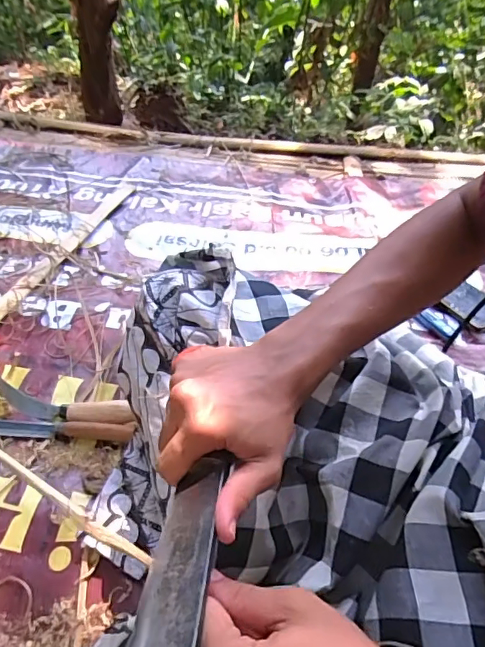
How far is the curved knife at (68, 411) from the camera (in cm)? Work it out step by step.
Edge pixels: (0, 394), (135, 419)
Physical size across the view ≈ 16.8 cm
Apparent size = √((135 − 0)² + (419 − 394)²) = 137 px
Focal length ≈ 490 px
Depth = focal length × physical size ÷ apparent size = 490 × 16.8 ÷ 137 = 60.1 cm
